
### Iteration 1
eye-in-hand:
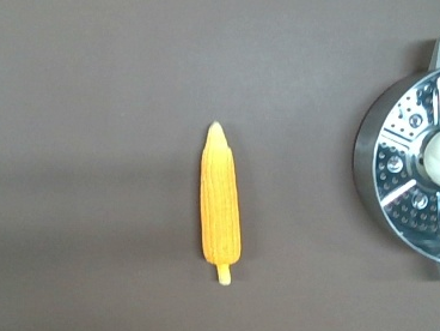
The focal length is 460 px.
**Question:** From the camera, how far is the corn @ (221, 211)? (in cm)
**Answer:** 57.8 centimeters

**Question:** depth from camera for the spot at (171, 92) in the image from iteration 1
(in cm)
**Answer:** 59.8 centimeters

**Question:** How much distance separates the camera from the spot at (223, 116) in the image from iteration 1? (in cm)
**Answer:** 60.2 centimeters


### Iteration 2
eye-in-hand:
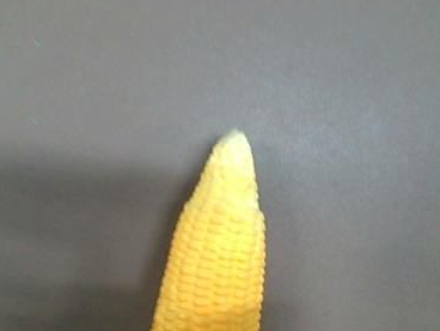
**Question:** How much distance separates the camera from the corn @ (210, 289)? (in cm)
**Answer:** 17.4 centimeters

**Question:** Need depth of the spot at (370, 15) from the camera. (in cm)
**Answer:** 21.9 centimeters

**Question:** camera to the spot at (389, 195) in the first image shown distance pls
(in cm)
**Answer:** 61.6 centimeters

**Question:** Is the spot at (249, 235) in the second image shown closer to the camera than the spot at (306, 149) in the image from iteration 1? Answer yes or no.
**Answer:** yes

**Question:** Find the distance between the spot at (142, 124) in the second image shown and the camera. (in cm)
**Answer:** 21.2 centimeters

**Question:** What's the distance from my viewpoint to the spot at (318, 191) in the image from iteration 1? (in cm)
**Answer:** 61.3 centimeters

